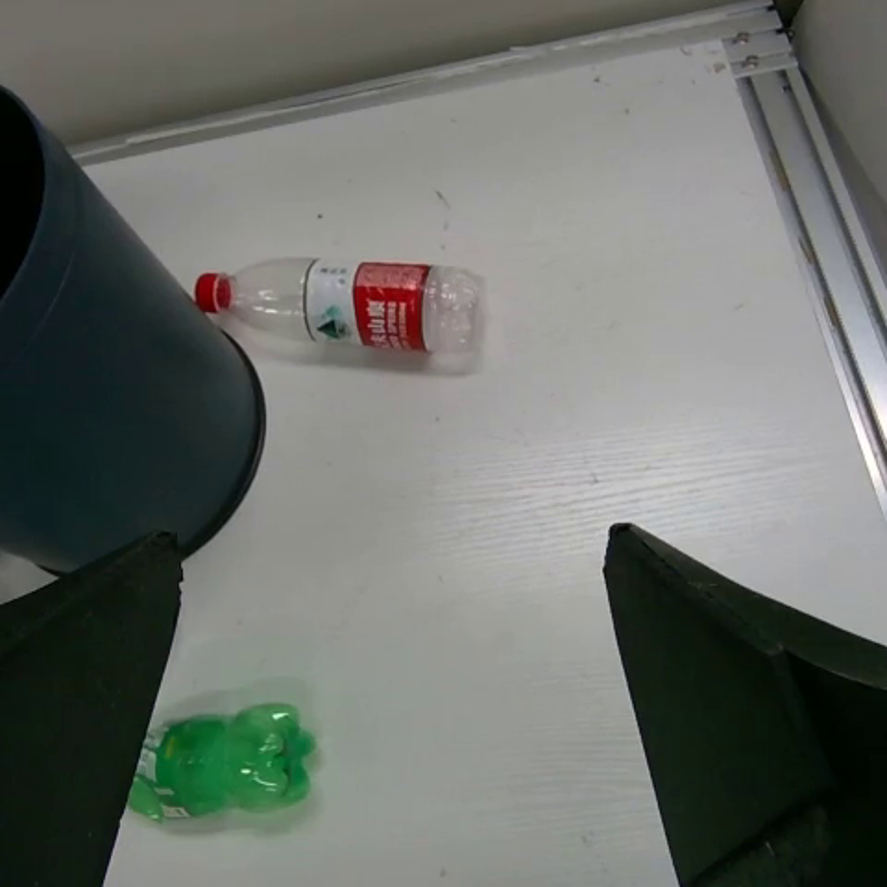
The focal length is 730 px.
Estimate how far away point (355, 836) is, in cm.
45.3
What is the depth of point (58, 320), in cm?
34.0
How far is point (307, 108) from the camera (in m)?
0.684
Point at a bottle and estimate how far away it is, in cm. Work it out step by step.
Position in the image: (363, 303)
Opposite edges: (335, 341), (341, 262)
Apparent size = sqrt((341 - 335)^2 + (341 - 262)^2) = 79 px
Physical size ≈ 5.8 cm
Distance from the camera = focal length * physical size / apparent size = 730 * 5.8 / 79 = 53.6 cm
